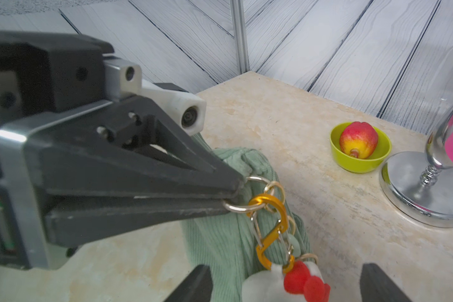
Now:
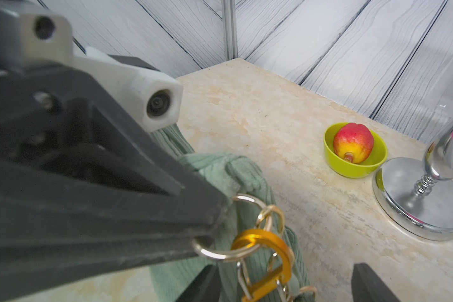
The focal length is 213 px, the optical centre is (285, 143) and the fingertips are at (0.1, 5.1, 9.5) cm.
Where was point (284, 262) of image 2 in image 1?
[282, 216]
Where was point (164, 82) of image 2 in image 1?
[193, 100]
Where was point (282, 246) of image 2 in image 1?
[281, 206]
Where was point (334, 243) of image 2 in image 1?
[342, 232]
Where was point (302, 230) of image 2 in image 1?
[312, 221]
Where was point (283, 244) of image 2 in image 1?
[282, 205]
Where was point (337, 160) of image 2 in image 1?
[344, 156]
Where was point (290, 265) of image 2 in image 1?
[286, 219]
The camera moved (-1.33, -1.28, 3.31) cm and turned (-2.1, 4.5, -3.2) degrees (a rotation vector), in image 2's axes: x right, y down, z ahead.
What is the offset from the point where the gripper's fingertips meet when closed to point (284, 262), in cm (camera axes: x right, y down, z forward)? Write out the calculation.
Match in image 1: (282, 216)
Lens distortion: small
With the camera's turn undone = (282, 216) rotated by (2.1, -4.5, 3.2) degrees = (262, 207)
Parallax in y = 207 - 262 = -55 px
Pixels from centre = 207 - 143 = 64 px
Depth = (focal length * move down - pixels from centre * move ahead) / parallax = (213 * (-1.28) - 64 * 3.31) / (-55) = (-272.64 - 211.84) / (-55) = -484.48 / (-55) = 8.8 cm
Right of the camera ≈ -0.1 cm
Down from the camera ≈ 4.6 cm
Offset = (right, down, depth) - fingertips = (-0.1, 4.6, 8.8) - (0.1, 5.1, 9.5) = (-0.2, -0.5, -0.7) cm
If I closed now, would that point be between the fingertips? yes
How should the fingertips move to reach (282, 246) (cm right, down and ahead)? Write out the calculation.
Match in image 1: (281, 206)
Lens distortion: small
With the camera's turn undone = (281, 206) rotated by (2.1, -4.5, 3.2) degrees = (261, 197)
Parallax in y = 197 - 246 = -49 px
Pixels from centre = 197 - 143 = 54 px
Depth = (focal length * move down - pixels from centre * move ahead) / parallax = (213 * (-1.28) - 54 * 3.31) / (-49) = (-272.64 - 178.74) / (-49) = -451.38 / (-49) = 9.2 cm
Right of the camera ≈ -0.2 cm
Down from the camera ≈ 4.1 cm
Offset = (right, down, depth) - fingertips = (-0.2, 4.1, 9.2) - (0.1, 5.1, 9.5) = (-0.3, -1.0, -0.3) cm
If I closed now, would that point be between the fingertips? yes
